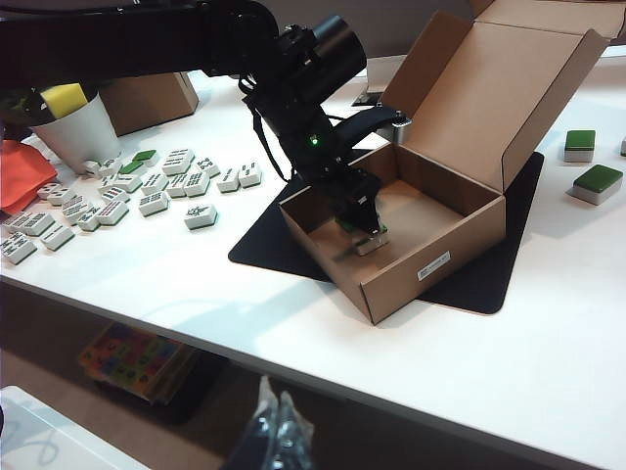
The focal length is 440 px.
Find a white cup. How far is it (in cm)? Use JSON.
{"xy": [83, 136], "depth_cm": 93.1}
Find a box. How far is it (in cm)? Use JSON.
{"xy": [483, 85], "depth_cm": 54.3}
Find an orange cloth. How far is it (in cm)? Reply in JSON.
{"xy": [24, 168], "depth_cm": 93.5}
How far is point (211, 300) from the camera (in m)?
0.566
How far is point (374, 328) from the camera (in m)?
0.463
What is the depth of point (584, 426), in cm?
34.1
